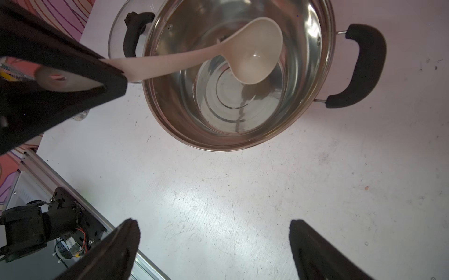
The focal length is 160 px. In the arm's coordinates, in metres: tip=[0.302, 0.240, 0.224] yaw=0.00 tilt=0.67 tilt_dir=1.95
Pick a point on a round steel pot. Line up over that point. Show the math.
Round steel pot: at (222, 115)
Spot straight below the gripper: (248, 185)
Offset right in the image ~ -0.053 m
Offset up in the image ~ 0.134 m
Image right, in the arm's axes = (cos(yaw), sin(yaw)) = (cos(0.00), sin(0.00)) = (1.000, 0.000)
Image up, in the arm's axes = (-sin(yaw), cos(yaw)) = (0.000, 1.000)
Move = offset right * image right + offset up * image up = -0.053 * (1.000, 0.000) + 0.134 * (0.000, 1.000) = (-0.053, 0.134) m
Target = tip + move = (0.302, 0.240) + (-0.053, 0.134) = (0.249, 0.374) m
Distance to move = sqrt((-0.053)**2 + 0.134**2) = 0.144 m
Lined up to begin with (within 0.02 m)? 0.144 >= 0.02, so no
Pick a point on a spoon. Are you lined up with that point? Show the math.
Spoon: at (251, 49)
Spot straight below the gripper: (248, 185)
Offset right in the image ~ 0.015 m
Offset up in the image ~ 0.209 m
Image right, in the arm's axes = (cos(yaw), sin(yaw)) = (cos(0.00), sin(0.00)) = (1.000, 0.000)
Image up, in the arm's axes = (-sin(yaw), cos(yaw)) = (0.000, 1.000)
Move = offset right * image right + offset up * image up = 0.015 * (1.000, 0.000) + 0.209 * (0.000, 1.000) = (0.015, 0.209) m
Target = tip + move = (0.302, 0.240) + (0.015, 0.209) = (0.317, 0.449) m
Distance to move = sqrt(0.015**2 + 0.209**2) = 0.210 m
Lined up (within 0.02 m)? 0.210 >= 0.02, so no
